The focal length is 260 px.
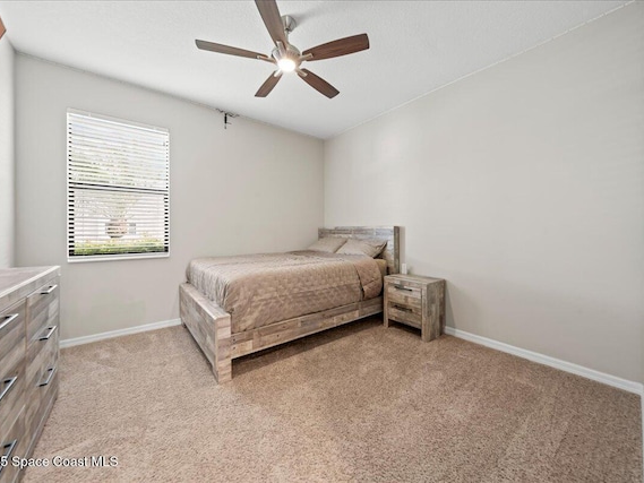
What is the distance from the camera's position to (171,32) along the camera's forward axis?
2118 millimetres

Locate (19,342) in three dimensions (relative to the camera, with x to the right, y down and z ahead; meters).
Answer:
(-1.27, 0.42, 1.14)

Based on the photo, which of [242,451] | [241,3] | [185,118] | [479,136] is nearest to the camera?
[242,451]

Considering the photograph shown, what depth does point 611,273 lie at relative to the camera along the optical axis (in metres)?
1.86

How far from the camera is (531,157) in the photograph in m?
2.22

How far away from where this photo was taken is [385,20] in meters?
2.00

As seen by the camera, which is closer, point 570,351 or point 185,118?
point 570,351

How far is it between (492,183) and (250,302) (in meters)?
2.46

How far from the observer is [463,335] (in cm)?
269

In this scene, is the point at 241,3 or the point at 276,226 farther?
the point at 276,226

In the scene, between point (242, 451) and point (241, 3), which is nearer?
point (242, 451)

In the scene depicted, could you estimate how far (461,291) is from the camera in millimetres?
2721

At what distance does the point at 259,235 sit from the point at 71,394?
252 cm

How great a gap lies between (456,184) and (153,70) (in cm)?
328

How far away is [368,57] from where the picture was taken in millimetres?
2407

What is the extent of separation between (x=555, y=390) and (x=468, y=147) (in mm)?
2175

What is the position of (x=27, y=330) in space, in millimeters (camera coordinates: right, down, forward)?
(-1334, 406, 1225)

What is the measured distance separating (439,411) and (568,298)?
1422 mm

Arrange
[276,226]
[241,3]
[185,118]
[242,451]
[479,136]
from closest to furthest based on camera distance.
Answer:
[242,451] < [241,3] < [479,136] < [185,118] < [276,226]

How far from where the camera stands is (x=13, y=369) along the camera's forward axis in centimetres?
107

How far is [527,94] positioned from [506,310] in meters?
1.92

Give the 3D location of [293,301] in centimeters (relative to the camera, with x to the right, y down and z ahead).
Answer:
(-25, 54, 236)

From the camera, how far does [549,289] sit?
2132mm
